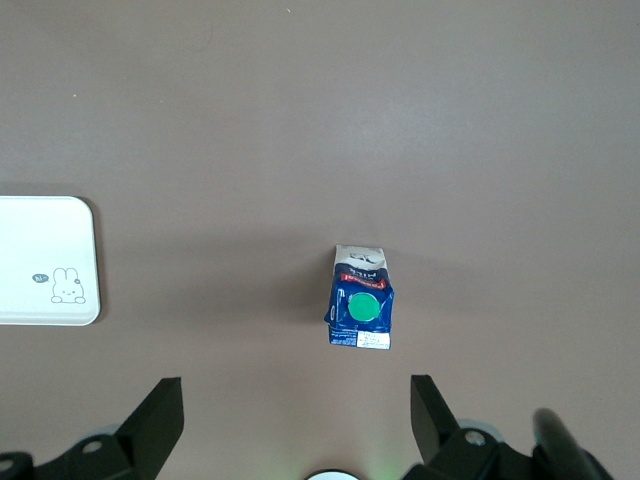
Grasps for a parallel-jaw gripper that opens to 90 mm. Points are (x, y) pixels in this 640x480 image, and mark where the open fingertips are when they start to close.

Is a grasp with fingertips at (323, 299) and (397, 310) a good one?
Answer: Yes

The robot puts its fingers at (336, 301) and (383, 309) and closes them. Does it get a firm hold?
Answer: No

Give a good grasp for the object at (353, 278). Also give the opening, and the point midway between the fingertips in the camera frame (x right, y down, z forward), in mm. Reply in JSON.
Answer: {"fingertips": [[322, 301], [397, 310]], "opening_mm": 90, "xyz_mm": [45, 77, 463]}

